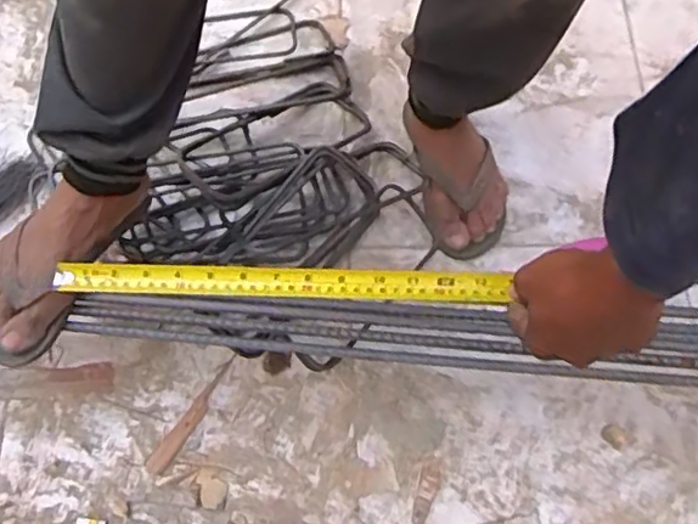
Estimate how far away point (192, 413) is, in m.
0.809
